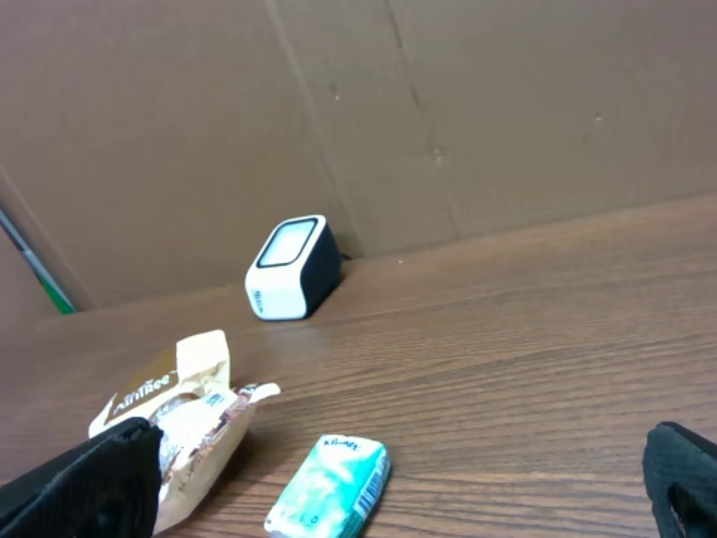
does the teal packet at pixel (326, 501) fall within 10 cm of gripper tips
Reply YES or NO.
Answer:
NO
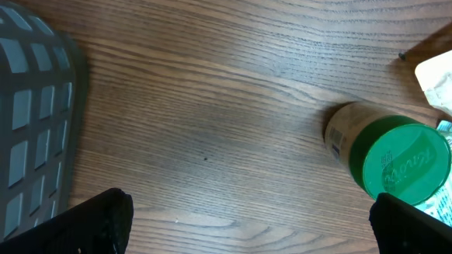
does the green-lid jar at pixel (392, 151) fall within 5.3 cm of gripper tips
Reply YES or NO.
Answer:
NO
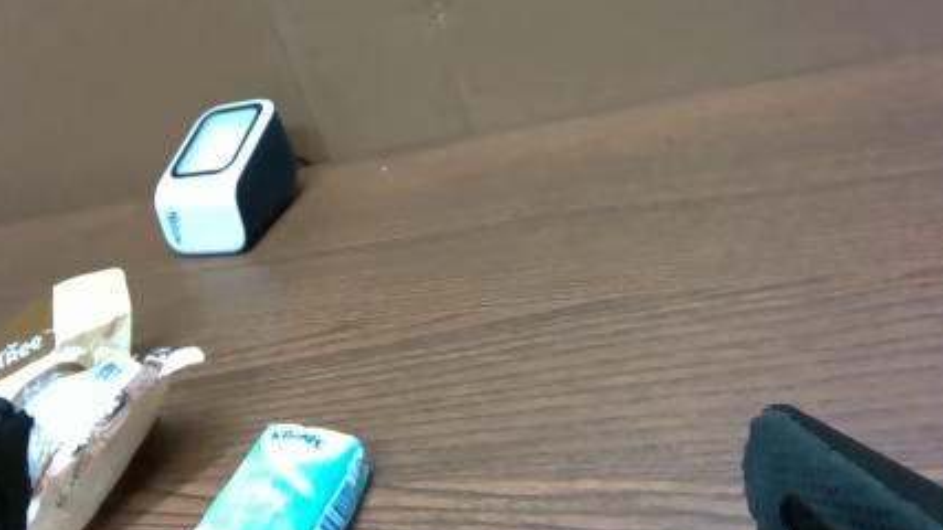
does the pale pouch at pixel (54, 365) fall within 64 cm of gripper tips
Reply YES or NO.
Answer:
YES
